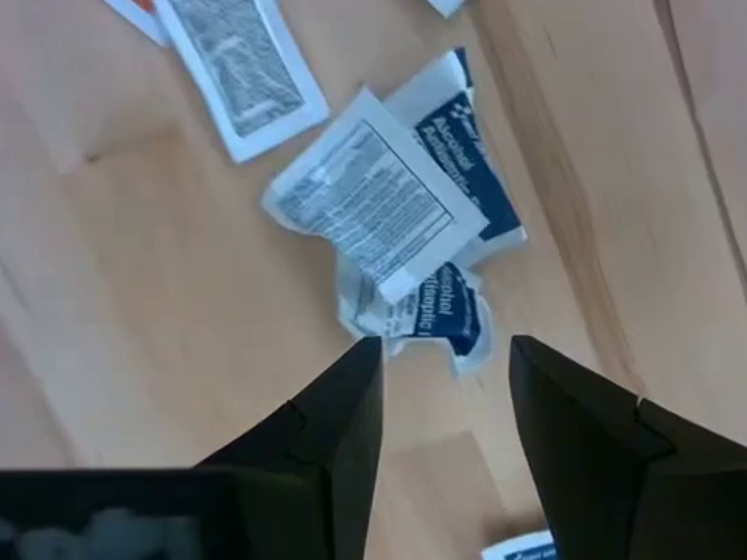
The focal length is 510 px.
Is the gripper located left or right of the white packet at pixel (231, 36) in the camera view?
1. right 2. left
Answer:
1
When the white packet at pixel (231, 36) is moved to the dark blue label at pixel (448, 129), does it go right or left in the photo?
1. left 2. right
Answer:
2
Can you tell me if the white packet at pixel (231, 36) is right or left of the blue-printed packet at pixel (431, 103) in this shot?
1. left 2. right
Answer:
1
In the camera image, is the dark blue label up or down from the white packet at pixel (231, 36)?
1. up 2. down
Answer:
2
